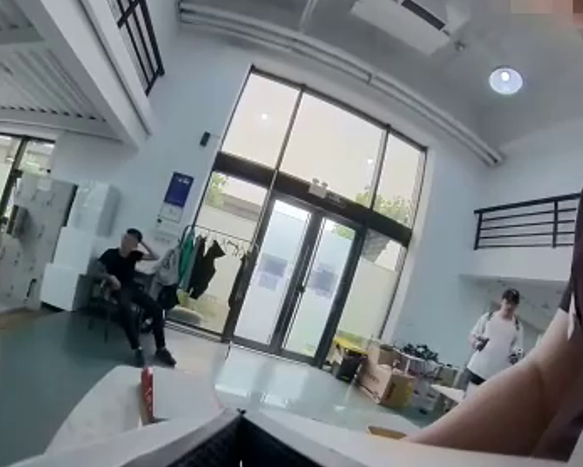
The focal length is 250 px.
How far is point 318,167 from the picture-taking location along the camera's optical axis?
408.6cm

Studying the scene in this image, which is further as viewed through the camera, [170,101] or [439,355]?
[439,355]

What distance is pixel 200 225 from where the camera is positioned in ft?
11.24

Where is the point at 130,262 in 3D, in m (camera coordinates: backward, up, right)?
(-2.337, -0.262, -1.703)

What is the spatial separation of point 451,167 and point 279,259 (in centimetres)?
368.1

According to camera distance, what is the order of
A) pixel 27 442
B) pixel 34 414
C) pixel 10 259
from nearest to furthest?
pixel 27 442, pixel 34 414, pixel 10 259

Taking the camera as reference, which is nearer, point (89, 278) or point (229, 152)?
point (89, 278)

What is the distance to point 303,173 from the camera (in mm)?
3992

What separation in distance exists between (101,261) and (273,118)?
3227 mm

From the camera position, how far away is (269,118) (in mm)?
3967

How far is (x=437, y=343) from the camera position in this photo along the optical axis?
4044 millimetres

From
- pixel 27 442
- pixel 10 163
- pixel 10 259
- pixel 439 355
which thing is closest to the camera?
pixel 27 442

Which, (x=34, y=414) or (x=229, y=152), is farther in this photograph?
(x=229, y=152)

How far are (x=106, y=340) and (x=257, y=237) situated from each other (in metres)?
2.37

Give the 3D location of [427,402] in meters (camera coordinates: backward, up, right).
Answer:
(-3.206, -2.400, 2.193)

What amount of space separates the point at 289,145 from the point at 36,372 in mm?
4120

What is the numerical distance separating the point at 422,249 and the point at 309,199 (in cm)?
203.7

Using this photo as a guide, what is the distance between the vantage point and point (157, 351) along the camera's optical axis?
6.761 ft

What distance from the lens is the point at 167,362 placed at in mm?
2012

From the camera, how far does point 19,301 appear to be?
196.9 centimetres

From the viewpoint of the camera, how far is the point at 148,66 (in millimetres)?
2902

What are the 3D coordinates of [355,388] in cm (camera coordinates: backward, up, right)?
(-318.6, -213.3, 99.2)

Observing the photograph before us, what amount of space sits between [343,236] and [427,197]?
5.558 feet
